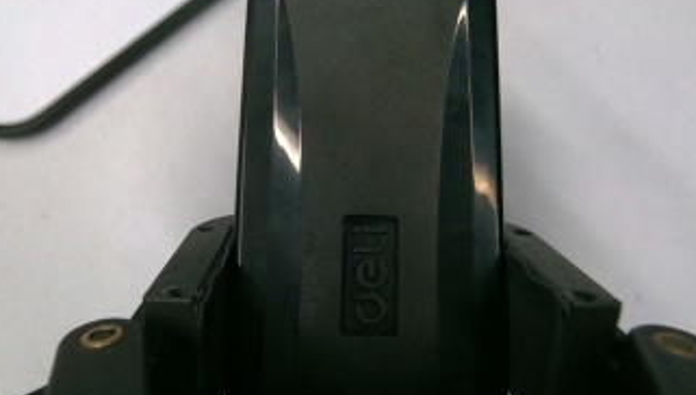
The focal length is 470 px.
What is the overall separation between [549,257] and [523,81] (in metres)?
0.088

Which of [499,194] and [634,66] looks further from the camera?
[634,66]

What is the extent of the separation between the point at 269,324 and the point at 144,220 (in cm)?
7.8

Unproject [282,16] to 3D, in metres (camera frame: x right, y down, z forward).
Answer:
(-0.011, -0.030, 0.080)

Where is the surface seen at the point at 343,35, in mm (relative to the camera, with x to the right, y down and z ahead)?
(-1, -27, 80)

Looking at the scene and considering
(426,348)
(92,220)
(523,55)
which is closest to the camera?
(426,348)

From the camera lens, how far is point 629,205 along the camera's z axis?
14.4 cm

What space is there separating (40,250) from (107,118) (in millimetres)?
44

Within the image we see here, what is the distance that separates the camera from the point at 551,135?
147 millimetres

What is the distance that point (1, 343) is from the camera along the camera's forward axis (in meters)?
0.122

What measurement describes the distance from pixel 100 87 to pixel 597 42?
0.156 metres

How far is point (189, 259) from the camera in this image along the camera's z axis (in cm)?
7.2

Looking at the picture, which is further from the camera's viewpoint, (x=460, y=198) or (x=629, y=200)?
(x=629, y=200)

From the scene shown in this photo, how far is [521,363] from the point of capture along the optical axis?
0.073 metres

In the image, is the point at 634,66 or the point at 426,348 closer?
the point at 426,348

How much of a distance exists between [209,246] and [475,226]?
4.4cm

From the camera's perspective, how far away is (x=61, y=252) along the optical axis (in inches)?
5.08

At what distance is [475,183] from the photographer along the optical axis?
0.258 feet

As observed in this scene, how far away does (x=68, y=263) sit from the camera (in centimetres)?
12.9

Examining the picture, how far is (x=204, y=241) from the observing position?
0.079m

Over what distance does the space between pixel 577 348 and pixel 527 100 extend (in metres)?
0.101

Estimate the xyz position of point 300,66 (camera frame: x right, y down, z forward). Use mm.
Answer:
(-8, -22, 78)

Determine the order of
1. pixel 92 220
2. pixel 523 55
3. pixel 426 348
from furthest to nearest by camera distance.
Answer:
pixel 523 55 → pixel 92 220 → pixel 426 348
